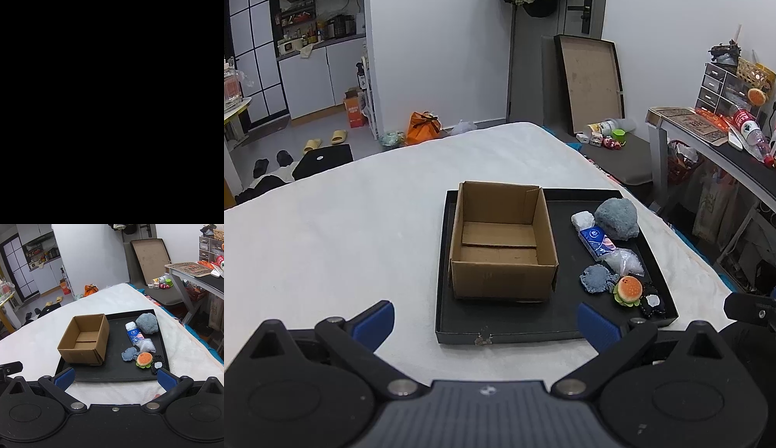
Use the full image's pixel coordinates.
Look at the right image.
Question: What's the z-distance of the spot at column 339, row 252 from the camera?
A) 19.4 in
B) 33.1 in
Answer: A) 19.4 in

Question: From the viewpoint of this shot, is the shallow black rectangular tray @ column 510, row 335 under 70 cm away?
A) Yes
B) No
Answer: A) Yes

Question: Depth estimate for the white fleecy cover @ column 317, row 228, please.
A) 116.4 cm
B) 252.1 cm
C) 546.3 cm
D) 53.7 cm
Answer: D) 53.7 cm

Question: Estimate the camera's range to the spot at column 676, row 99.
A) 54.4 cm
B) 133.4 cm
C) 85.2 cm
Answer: C) 85.2 cm

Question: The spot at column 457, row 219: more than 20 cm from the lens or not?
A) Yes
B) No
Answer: A) Yes

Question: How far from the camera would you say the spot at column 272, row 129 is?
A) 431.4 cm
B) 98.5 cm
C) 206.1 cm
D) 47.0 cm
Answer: C) 206.1 cm

